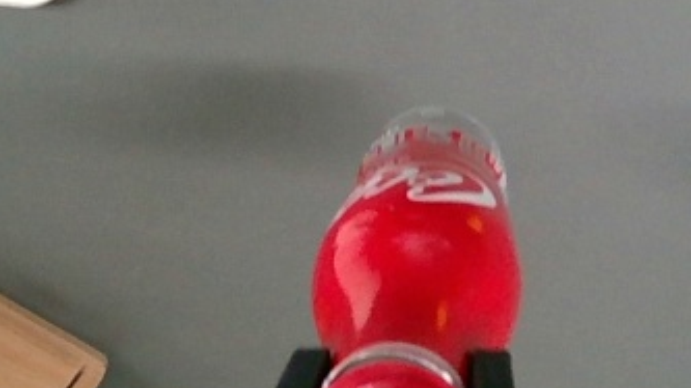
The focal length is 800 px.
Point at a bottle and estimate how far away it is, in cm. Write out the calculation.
Position in the image: (418, 270)
Edges: (318, 330), (509, 337)
Size in the image = sqrt((509 - 318)**2 + (337 - 330)**2) = 191 px
True size ~ 4.1 cm
Distance from the camera = focal length * true size / size in the image = 800 * 4.1 / 191 = 17.2 cm
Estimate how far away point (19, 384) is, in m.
0.542
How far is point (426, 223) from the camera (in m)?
0.176
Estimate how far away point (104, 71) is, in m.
0.524
